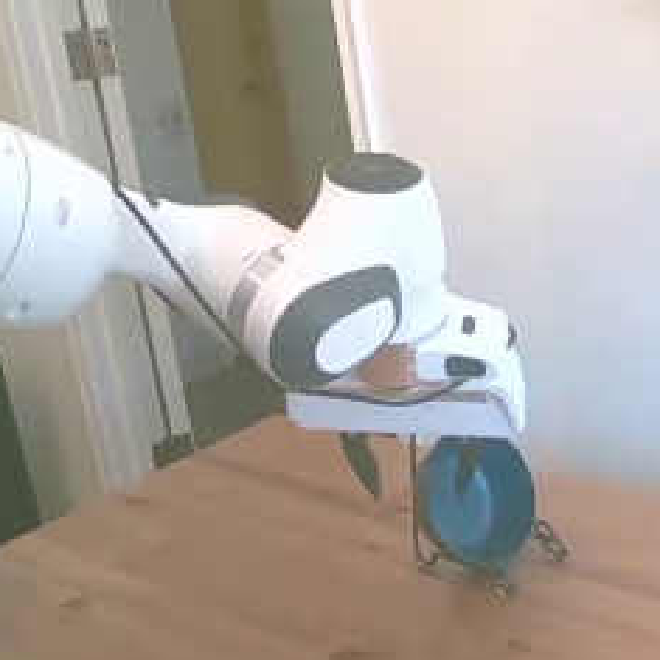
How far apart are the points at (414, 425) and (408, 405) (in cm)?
2.2
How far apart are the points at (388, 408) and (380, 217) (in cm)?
20.7
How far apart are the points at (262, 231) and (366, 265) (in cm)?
8.4
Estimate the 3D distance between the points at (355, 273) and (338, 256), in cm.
1.6
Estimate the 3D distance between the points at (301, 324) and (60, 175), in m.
0.207
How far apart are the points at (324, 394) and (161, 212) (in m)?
0.224
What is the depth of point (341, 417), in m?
0.919
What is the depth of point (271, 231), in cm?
78.8
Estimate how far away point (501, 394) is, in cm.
86.9
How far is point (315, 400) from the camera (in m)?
0.911
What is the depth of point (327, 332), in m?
0.738
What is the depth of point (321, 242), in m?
0.749
